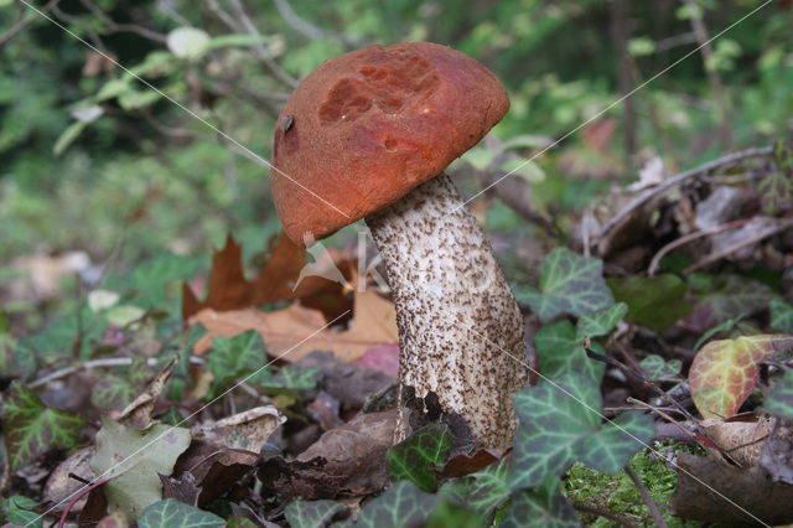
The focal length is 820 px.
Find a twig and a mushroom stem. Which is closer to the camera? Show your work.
Twig: at (682, 179), depth ~ 39.5 cm
Mushroom stem: at (452, 310), depth ~ 31.1 cm
Comparison: 31.1 < 39.5
Answer: mushroom stem
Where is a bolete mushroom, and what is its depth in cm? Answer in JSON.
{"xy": [409, 213], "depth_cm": 30.8}
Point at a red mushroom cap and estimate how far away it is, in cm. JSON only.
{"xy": [376, 132], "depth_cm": 27.9}
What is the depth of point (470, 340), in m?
0.313
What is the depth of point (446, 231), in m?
0.311
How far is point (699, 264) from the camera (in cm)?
40.4
